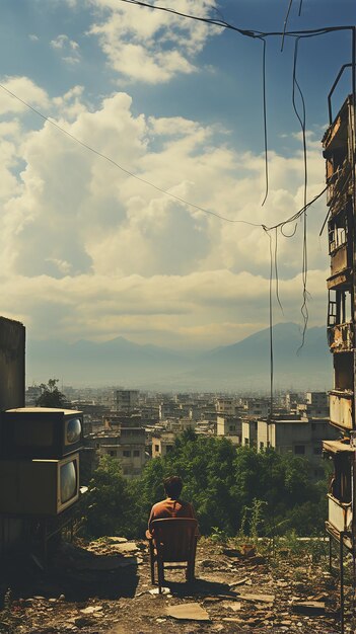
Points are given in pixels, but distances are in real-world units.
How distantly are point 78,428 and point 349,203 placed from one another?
6588 millimetres

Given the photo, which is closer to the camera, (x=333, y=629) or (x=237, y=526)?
(x=333, y=629)

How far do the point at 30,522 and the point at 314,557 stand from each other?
222 inches

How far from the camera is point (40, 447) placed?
982cm

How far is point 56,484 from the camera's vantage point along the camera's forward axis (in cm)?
961

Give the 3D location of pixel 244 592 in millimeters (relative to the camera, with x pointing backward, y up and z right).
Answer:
(-9492, -4418, 1070)

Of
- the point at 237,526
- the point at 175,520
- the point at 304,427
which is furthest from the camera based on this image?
the point at 304,427

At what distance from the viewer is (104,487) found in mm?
41156

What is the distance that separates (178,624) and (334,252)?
7839mm

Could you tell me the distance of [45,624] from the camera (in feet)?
26.0

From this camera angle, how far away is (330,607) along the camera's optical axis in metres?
8.68

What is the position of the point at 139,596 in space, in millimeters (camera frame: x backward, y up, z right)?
(-9242, -4349, -600)

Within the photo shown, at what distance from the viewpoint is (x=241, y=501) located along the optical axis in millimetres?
44594

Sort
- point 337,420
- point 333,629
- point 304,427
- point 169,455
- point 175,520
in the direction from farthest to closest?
point 304,427, point 169,455, point 337,420, point 175,520, point 333,629

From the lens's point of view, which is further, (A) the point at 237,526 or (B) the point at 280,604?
(A) the point at 237,526

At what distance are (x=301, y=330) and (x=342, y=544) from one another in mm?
3940

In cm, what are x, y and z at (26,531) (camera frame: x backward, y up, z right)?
(-1116, -403, -284)

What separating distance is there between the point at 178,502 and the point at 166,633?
8.16 ft

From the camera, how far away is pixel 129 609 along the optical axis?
8586mm

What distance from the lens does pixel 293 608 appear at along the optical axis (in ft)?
28.2

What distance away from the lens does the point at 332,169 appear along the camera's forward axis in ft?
42.6

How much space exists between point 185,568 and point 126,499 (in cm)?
3432

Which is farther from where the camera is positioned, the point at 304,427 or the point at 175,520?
the point at 304,427
